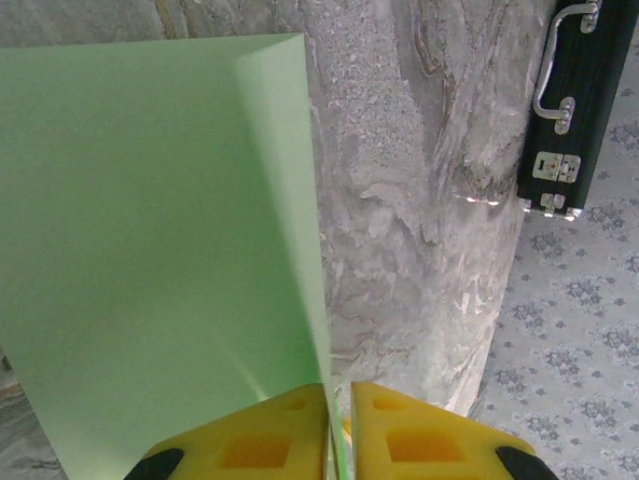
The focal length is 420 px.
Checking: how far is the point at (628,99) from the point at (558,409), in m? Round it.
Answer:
0.47m
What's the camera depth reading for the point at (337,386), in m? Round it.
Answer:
0.21m
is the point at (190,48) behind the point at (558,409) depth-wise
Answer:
no
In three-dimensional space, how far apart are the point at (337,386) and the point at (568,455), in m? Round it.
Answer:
0.64m
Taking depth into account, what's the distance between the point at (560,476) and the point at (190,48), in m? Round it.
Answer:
0.82m
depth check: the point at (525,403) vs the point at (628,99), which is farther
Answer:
the point at (525,403)
